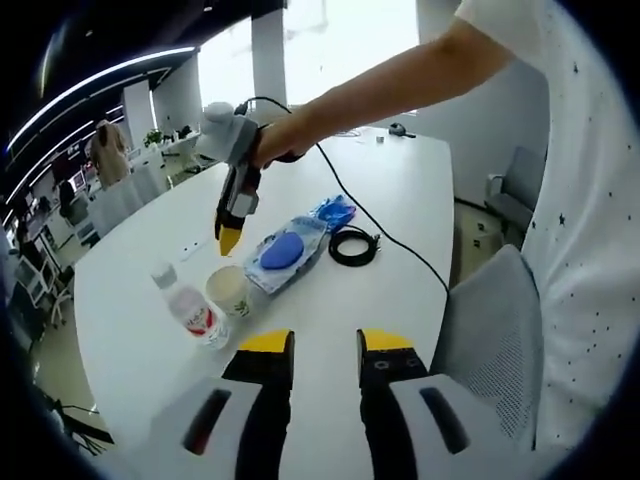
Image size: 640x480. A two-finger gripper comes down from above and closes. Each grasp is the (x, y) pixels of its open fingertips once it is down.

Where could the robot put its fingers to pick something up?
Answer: [[158, 302], [189, 276]]

